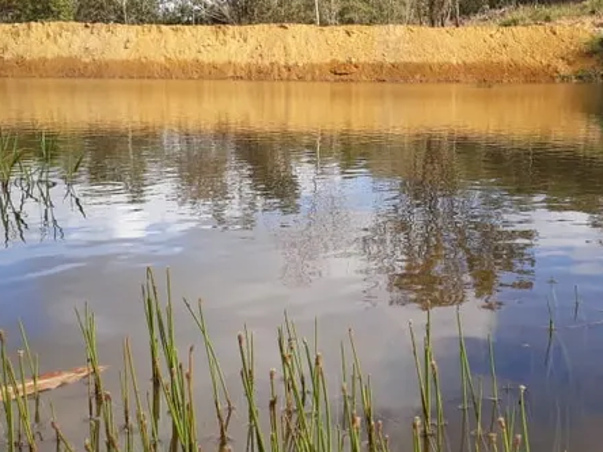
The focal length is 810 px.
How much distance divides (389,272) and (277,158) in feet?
19.7

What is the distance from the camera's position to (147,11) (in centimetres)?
4355

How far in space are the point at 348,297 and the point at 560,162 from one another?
667cm

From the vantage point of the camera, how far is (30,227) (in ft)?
23.9

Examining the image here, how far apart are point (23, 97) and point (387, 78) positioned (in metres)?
14.7

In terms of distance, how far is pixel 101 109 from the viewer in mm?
19169

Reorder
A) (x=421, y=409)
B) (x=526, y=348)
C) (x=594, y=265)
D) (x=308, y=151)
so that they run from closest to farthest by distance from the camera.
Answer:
(x=421, y=409) → (x=526, y=348) → (x=594, y=265) → (x=308, y=151)

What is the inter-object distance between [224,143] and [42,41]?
77.1ft

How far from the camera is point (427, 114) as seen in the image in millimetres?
18238

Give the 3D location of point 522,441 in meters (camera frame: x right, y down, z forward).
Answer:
(0.86, 0.85, 3.10)

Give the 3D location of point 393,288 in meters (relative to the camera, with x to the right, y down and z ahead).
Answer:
(0.60, 0.41, 5.29)

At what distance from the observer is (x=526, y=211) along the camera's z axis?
25.1 feet

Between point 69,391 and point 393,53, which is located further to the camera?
point 393,53

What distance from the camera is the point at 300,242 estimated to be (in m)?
6.63

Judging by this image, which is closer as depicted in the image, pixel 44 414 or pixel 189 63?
pixel 44 414

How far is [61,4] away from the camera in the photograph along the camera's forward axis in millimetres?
41898

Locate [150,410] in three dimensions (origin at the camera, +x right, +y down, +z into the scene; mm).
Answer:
(-644, 796, 3604)

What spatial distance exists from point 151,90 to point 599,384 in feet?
80.5

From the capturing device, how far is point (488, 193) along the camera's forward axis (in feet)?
28.3

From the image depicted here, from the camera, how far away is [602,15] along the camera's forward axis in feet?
126

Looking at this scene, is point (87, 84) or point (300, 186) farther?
point (87, 84)

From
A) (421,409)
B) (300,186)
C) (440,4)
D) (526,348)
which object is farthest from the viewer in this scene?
(440,4)

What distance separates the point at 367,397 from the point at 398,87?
2683 cm
